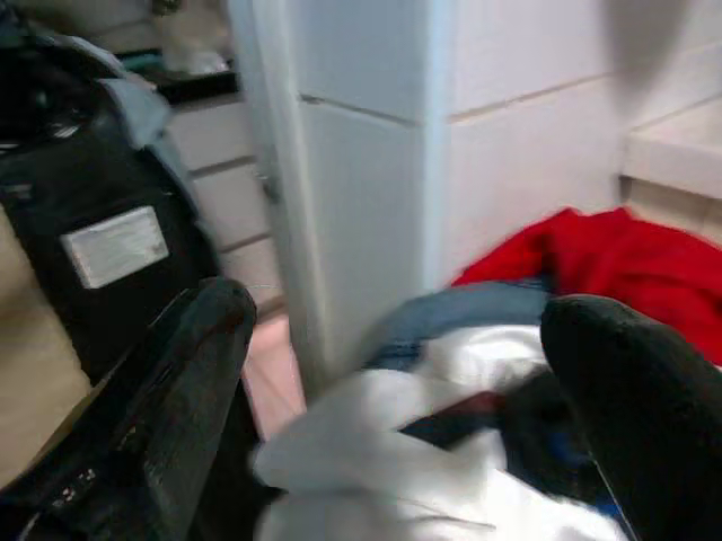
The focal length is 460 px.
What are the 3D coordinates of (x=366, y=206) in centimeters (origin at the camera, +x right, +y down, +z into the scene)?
(0.5, -3.8, 29.4)

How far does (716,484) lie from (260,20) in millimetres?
319

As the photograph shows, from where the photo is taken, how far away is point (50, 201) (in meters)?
0.325

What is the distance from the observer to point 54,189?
326 mm

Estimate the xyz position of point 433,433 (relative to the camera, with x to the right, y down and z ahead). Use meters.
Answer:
(0.031, 0.069, 0.187)

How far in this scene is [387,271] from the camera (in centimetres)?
30.4

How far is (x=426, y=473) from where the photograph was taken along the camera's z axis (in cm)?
17.3

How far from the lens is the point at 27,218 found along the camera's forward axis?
0.319 metres

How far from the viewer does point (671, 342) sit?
2.79 inches

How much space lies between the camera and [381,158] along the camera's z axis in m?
0.263

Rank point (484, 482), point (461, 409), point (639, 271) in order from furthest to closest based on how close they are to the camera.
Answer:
point (639, 271) > point (461, 409) > point (484, 482)

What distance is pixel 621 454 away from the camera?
0.075m

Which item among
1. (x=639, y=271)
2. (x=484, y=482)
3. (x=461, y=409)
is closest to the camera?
(x=484, y=482)

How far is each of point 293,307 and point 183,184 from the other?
0.148 m

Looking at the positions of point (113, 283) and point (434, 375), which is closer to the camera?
point (434, 375)

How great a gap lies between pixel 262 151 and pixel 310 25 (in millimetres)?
115

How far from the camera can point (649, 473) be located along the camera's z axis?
0.225 ft

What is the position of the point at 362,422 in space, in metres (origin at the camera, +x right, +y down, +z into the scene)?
(0.002, 0.069, 0.200)

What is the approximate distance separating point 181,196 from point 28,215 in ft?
0.366

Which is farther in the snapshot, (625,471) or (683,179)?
(683,179)

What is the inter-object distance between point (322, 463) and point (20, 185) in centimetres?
28.2

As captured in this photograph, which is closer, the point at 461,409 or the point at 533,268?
the point at 461,409

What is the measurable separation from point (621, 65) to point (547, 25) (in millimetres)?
102
